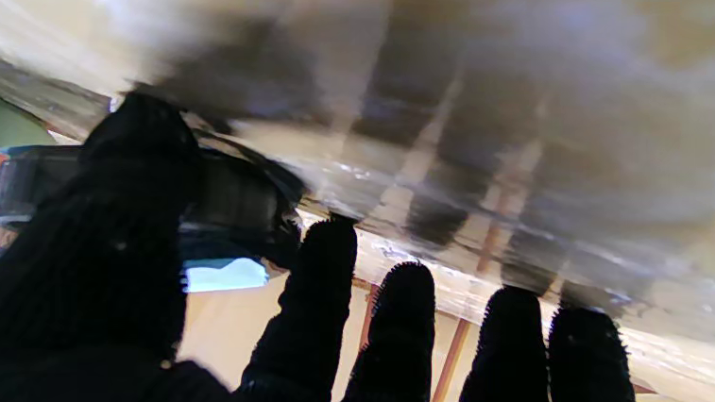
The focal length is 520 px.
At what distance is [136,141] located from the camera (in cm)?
8.6

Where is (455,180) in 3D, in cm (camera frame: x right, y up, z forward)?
(1.5, 0.3, 7.8)

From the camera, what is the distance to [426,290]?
0.474 feet

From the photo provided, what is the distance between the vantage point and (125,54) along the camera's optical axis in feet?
0.26

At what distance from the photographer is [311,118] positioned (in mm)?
74

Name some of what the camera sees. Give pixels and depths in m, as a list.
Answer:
- table (596, 24): 0.033 m

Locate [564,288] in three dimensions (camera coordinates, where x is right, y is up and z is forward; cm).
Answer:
(5.2, -2.2, 13.2)

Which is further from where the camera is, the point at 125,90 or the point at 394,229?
the point at 394,229

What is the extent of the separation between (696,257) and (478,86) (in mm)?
46

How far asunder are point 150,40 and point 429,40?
0.142 ft

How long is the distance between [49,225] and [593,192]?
0.229 feet

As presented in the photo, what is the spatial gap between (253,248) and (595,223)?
0.07 m

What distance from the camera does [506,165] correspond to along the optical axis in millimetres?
64

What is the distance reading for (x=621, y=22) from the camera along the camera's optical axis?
3.2cm

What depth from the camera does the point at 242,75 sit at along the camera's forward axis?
67mm

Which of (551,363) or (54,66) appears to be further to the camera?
(551,363)

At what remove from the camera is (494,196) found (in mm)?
79
